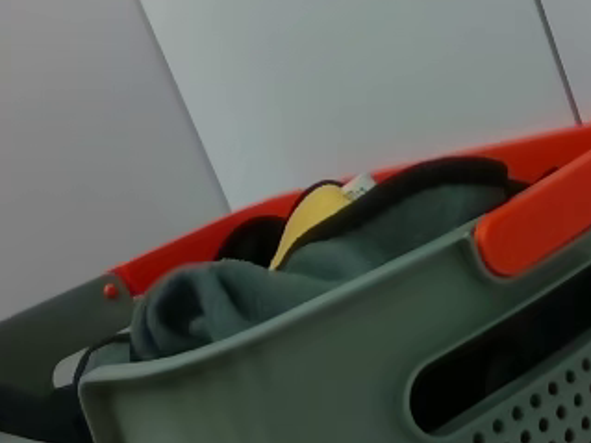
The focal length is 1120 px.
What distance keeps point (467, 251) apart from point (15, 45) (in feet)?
1.539

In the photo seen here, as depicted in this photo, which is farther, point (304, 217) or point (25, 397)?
point (25, 397)

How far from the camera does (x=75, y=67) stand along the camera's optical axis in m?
0.791

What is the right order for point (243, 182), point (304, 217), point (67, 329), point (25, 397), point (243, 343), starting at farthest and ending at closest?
point (243, 182) > point (67, 329) > point (25, 397) > point (304, 217) > point (243, 343)

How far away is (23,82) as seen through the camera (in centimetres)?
77.4

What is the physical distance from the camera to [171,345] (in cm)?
42.4

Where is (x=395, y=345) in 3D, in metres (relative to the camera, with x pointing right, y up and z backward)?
(0.035, -0.043, -0.386)

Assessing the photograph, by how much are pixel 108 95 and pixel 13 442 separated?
350 millimetres

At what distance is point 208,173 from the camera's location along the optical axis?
0.834 metres

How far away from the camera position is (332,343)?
37.4cm

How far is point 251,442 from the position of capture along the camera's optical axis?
37.1 centimetres

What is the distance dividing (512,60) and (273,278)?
0.211 m

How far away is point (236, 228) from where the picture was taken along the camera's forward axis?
28.50 inches

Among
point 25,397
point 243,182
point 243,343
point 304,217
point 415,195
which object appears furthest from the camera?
point 243,182

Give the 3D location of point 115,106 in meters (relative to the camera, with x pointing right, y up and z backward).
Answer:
(-0.125, 0.080, -0.804)

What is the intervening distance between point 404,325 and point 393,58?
0.267 meters

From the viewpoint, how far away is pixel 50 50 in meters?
0.784

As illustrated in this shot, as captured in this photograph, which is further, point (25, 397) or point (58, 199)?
point (58, 199)

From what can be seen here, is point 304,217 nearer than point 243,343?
No

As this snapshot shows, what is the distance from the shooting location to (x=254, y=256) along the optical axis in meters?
0.711

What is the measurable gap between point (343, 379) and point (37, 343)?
0.330 metres

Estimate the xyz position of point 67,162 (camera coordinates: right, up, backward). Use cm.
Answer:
(-15.4, 4.0, -78.5)
